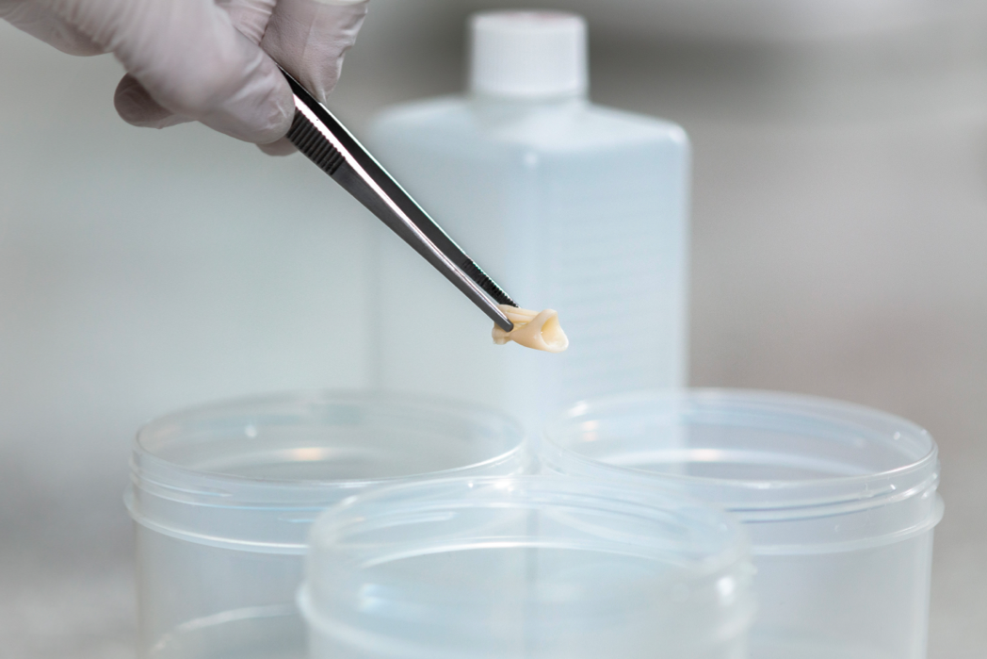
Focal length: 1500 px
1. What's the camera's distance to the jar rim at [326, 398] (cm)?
38.1 cm
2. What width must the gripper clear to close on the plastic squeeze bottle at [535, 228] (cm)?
9.2 cm
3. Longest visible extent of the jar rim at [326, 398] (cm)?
9.3 cm
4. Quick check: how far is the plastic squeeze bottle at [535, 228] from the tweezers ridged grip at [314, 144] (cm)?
11.0 cm
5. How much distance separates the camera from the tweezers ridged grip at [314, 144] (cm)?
33.3 cm
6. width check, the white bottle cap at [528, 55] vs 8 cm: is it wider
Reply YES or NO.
NO
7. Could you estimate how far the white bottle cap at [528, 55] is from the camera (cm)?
44.7 cm
